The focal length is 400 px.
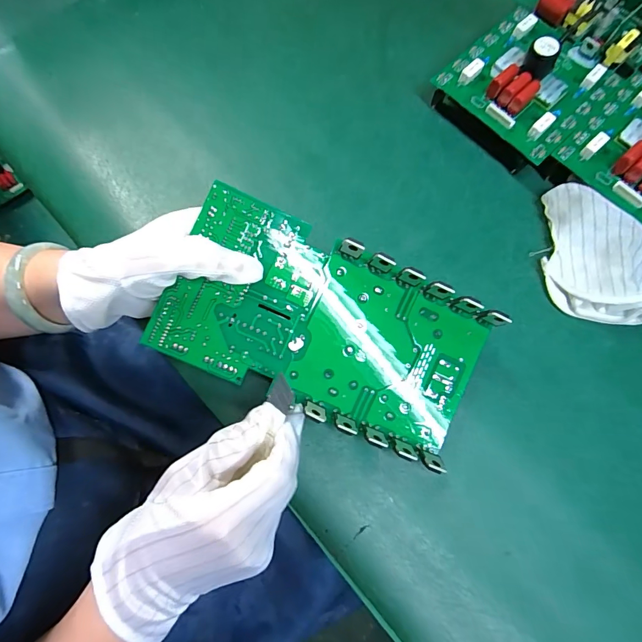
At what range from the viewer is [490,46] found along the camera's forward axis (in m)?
0.38

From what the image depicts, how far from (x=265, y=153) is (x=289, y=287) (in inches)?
6.80

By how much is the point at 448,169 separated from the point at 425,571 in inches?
13.57

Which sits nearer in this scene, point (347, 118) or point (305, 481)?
point (305, 481)

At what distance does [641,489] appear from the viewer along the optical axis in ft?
1.01

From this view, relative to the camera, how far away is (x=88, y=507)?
32.4cm

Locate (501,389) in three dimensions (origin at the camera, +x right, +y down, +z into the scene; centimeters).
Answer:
(14.9, 5.7, 32.8)

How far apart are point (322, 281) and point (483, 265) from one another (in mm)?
159

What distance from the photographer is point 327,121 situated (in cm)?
39.6

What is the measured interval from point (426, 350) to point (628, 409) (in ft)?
0.60

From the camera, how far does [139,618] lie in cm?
22.7

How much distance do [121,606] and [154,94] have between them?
0.43 meters

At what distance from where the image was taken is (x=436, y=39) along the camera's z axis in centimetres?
40.7

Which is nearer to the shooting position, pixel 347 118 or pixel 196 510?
pixel 196 510

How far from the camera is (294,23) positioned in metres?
0.43

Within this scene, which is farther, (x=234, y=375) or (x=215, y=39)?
(x=215, y=39)

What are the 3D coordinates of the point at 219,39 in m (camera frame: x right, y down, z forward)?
(-0.106, -0.296, 0.415)

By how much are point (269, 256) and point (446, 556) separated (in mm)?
253

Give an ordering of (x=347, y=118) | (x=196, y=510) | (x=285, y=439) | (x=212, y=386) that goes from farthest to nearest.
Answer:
(x=347, y=118), (x=212, y=386), (x=285, y=439), (x=196, y=510)

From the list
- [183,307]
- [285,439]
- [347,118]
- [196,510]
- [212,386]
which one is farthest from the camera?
[347,118]

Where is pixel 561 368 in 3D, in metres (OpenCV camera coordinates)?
(0.203, 0.040, 0.334)

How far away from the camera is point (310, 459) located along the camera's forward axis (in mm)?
306

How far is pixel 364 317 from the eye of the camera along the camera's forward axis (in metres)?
0.29
